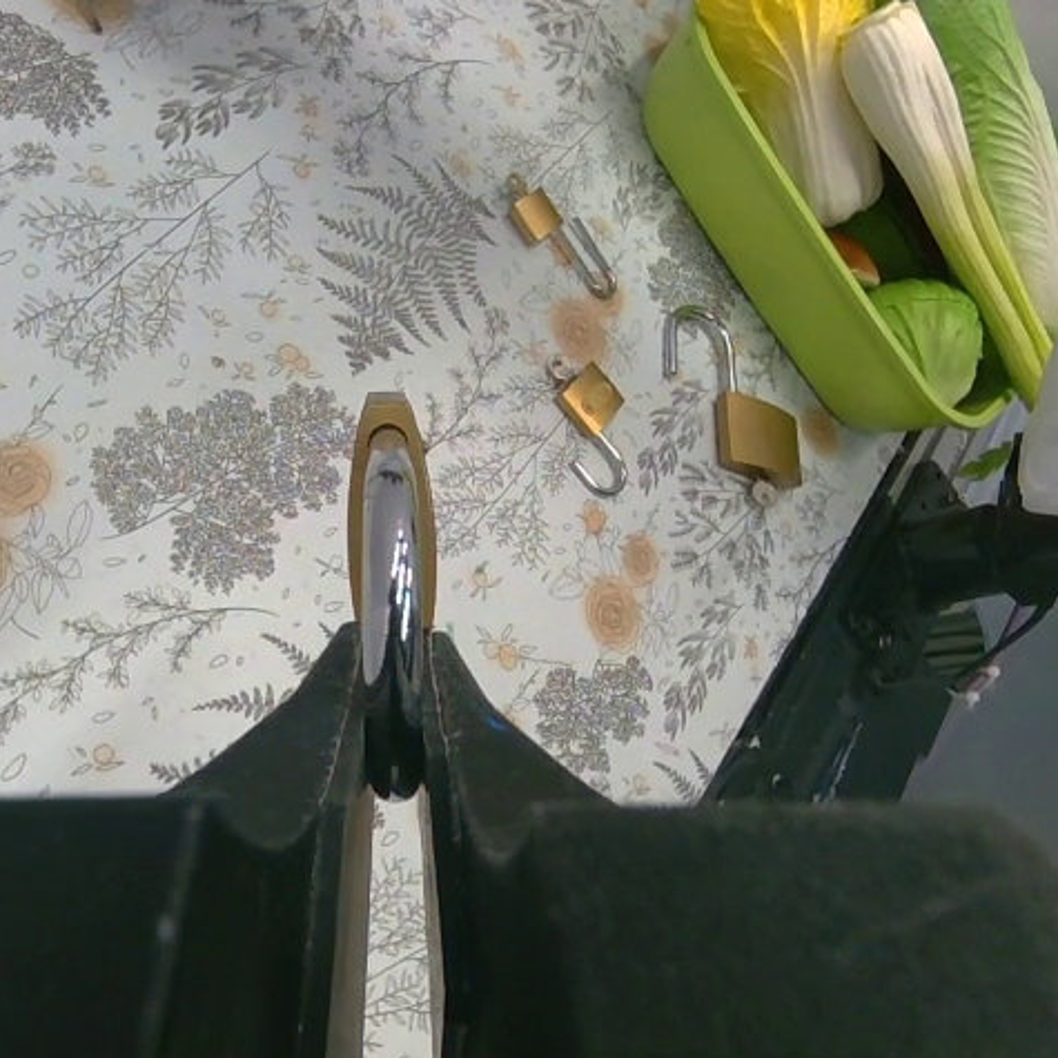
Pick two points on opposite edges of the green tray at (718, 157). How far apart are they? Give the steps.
Actual span ~ 30.1 cm
Edges: (650, 85), (949, 424)
Span in the image = sqrt((949 - 650)**2 + (424 - 85)**2) = 452 px
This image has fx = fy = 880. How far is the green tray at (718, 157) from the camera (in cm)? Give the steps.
Depth = focal length * actual span / span in the image = 880 * 30.1 / 452 = 58.6 cm
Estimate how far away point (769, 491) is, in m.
0.573
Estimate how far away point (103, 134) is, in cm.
40.4
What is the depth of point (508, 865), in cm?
4.3
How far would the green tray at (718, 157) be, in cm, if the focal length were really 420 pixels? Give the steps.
Depth = focal length * actual span / span in the image = 420 * 30.1 / 452 = 28.0 cm
